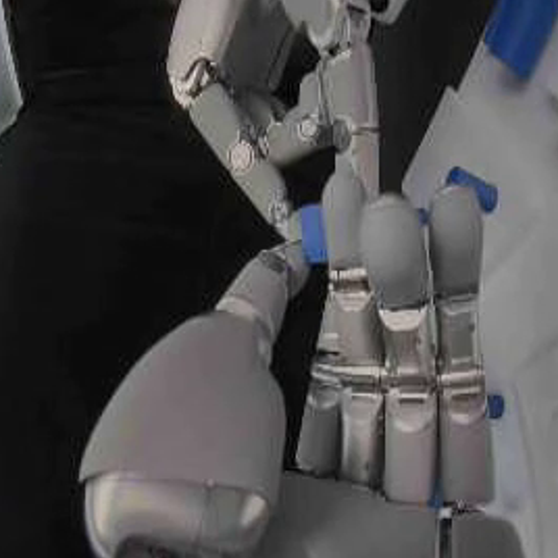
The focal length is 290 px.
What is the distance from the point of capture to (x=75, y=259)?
773 mm

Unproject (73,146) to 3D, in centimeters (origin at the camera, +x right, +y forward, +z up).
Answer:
(-92.5, 104.0, 49.7)

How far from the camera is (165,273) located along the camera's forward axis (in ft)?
2.592

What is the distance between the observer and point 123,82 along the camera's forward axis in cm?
112.1

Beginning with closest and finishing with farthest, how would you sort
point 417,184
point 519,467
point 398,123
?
point 519,467 < point 417,184 < point 398,123

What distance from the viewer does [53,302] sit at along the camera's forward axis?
68.9 cm

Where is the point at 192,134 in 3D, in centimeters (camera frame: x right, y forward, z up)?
(-37.0, 112.6, 50.1)

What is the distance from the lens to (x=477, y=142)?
0.183 m

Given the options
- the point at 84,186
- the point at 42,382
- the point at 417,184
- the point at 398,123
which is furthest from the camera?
the point at 84,186

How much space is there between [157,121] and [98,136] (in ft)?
0.903

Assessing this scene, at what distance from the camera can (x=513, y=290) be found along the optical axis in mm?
147

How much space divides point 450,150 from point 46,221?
118.3 cm

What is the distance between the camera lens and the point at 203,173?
1014 mm

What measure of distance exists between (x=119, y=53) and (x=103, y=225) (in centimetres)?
71.2

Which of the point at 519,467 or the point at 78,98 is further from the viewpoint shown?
the point at 78,98

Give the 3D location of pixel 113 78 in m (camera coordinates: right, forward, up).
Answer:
(-0.790, 1.104, 0.784)

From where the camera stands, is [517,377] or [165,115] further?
[165,115]

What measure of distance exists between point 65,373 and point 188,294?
1.258 feet

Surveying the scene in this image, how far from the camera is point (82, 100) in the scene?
1180mm

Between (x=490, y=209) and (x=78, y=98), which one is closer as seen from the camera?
(x=490, y=209)

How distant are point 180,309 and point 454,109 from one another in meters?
0.708

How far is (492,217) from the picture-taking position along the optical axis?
0.531 feet

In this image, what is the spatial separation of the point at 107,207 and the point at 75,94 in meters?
0.781
